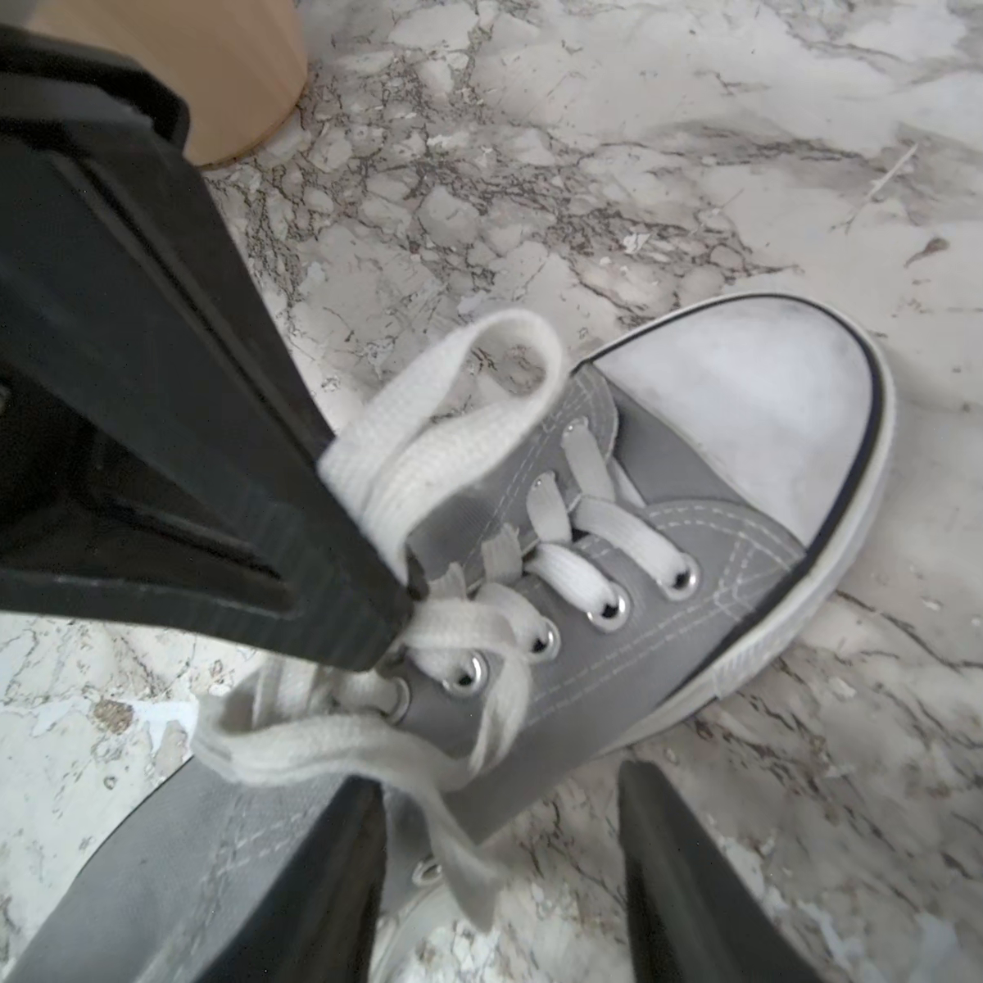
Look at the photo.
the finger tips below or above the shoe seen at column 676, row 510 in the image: below
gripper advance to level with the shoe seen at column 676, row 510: 43 millimetres
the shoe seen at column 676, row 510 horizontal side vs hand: right
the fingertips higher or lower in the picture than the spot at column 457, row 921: higher
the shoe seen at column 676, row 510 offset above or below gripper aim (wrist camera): up: 30 millimetres
